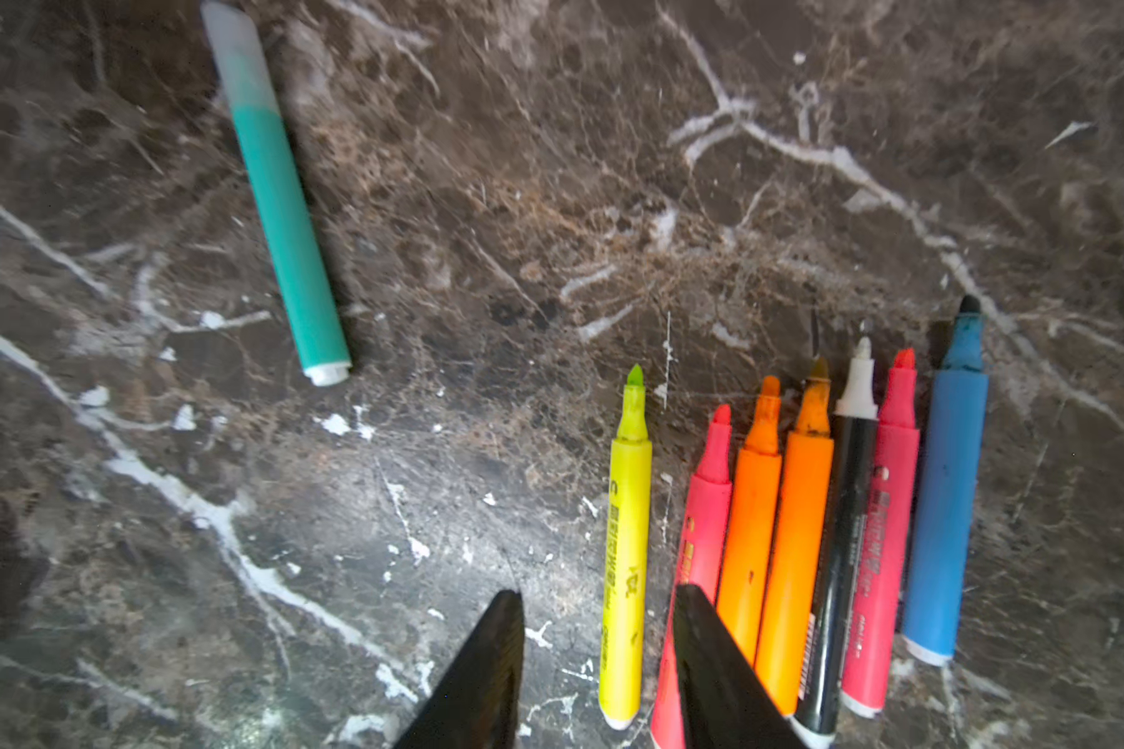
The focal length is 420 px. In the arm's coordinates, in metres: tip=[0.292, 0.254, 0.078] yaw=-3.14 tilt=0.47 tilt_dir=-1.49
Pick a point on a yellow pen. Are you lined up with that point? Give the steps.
Yellow pen: at (625, 552)
Going straight down, the gripper lands at: (605, 522)
Offset right in the image ≈ 0.007 m
Offset up in the image ≈ -0.010 m
Image right, in the arm's axes = (cos(yaw), sin(yaw)) = (cos(-3.14), sin(-3.14)) = (-1.000, -0.002)
Image up, in the arm's axes = (-sin(yaw), cos(yaw)) = (0.002, -1.000)
Move = offset right · image right + offset up · image up = 0.007 · (-1.000, -0.002) + (-0.010) · (0.002, -1.000) = (-0.007, 0.010) m
New position = tip + move = (0.292, 0.254) + (-0.007, 0.010) = (0.285, 0.264) m
Length of the move = √((-0.007)² + 0.010²) = 0.012 m
Lined up (within 0.02 m)? 0.012 < 0.02, so yes
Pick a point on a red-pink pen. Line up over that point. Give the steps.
Red-pink pen: at (703, 520)
Going straight down, the gripper lands at: (605, 522)
Offset right in the image ≈ 0.035 m
Offset up in the image ≈ 0.001 m
Image right, in the arm's axes = (cos(yaw), sin(yaw)) = (cos(-3.14), sin(-3.14)) = (-1.000, -0.002)
Image up, in the arm's axes = (-sin(yaw), cos(yaw)) = (0.002, -1.000)
Move = offset right · image right + offset up · image up = 0.035 · (-1.000, -0.002) + 0.001 · (0.002, -1.000) = (-0.035, -0.001) m
New position = tip + move = (0.292, 0.254) + (-0.035, -0.001) = (0.257, 0.253) m
Length of the move = √((-0.035)² + (-0.001)²) = 0.035 m
Lined up before moving (within 0.02 m)? 0.035 ≥ 0.02, so no
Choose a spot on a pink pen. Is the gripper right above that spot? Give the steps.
Pink pen: at (885, 538)
Going straight down, the gripper lands at: (605, 522)
Offset right in the image ≈ 0.098 m
Offset up in the image ≈ -0.002 m
Image right, in the arm's axes = (cos(yaw), sin(yaw)) = (cos(-3.14), sin(-3.14)) = (-1.000, -0.002)
Image up, in the arm's axes = (-sin(yaw), cos(yaw)) = (0.002, -1.000)
Move = offset right · image right + offset up · image up = 0.098 · (-1.000, -0.002) + (-0.002) · (0.002, -1.000) = (-0.098, 0.002) m
New position = tip + move = (0.292, 0.254) + (-0.098, 0.002) = (0.194, 0.256) m
Length of the move = √((-0.098)² + 0.002²) = 0.098 m
Lined up (within 0.02 m)? 0.098 ≥ 0.02, so no
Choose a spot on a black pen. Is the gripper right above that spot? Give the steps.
Black pen: at (844, 552)
Going straight down, the gripper lands at: (605, 522)
Offset right in the image ≈ 0.084 m
Offset up in the image ≈ -0.008 m
Image right, in the arm's axes = (cos(yaw), sin(yaw)) = (cos(-3.14), sin(-3.14)) = (-1.000, -0.002)
Image up, in the arm's axes = (-sin(yaw), cos(yaw)) = (0.002, -1.000)
Move = offset right · image right + offset up · image up = 0.084 · (-1.000, -0.002) + (-0.008) · (0.002, -1.000) = (-0.084, 0.008) m
New position = tip + move = (0.292, 0.254) + (-0.084, 0.008) = (0.208, 0.262) m
Length of the move = √((-0.084)² + 0.008²) = 0.084 m
Lined up (within 0.02 m)? 0.084 ≥ 0.02, so no
